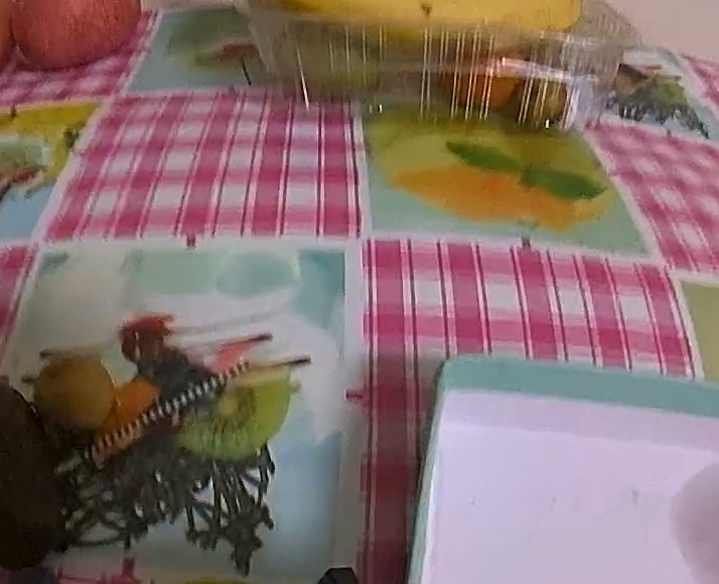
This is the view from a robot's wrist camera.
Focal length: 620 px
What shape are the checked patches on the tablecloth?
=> Roughly square
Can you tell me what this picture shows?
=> A table covered with a pink checked, fruit-printed cloth holds a clear plastic container with fruit in it, reddish round fruit at the upper left, and a white tray with a green rim at the lower right.
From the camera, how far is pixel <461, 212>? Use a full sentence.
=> The distance from the camera to pixel <461, 212> comes out to 0.240 metres.
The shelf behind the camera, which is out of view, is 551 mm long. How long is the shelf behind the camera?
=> The shelf behind the camera is 551 mm long.
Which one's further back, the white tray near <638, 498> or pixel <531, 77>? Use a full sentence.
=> Between the white tray near <638, 498> and pixel <531, 77>, the object deeper in the scene is pixel <531, 77>.
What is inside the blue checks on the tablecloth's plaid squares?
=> The plaid squares on the tablecloth are pink and white, not blue.
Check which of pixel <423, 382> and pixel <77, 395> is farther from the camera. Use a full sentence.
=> When pixel <423, 382> and pixel <77, 395> are compared by camera distance, the farther is pixel <423, 382>.
